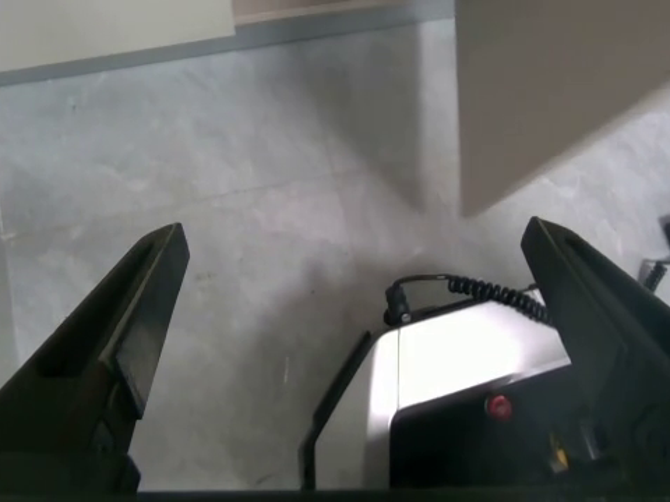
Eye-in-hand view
Operator: Let me know the depth of point (423, 442). I need it in centimeters.
Robot: 49.5cm
Operator: Please tell me the depth of point (381, 419) as seen from the camera. I need it in centimeters.
Robot: 49.4cm
Operator: Say how far point (264, 142) is from point (423, 442). I need it in centimeters.
Robot: 53.3cm
Operator: Camera distance of point (225, 477)? I need it in centimeters.
Robot: 67.7cm
Operator: Tell me the distance from the camera to point (264, 142). I need it in centimeters.
Robot: 77.7cm
Operator: What distance is point (101, 123) from the camera at? I need it in centimeters.
Robot: 73.6cm
Operator: How far is point (295, 264) to point (249, 265)? I need it in centimeters.
Robot: 7.5cm
Operator: Let me know the depth of point (249, 265). I need it in centimeters.
Robot: 73.7cm
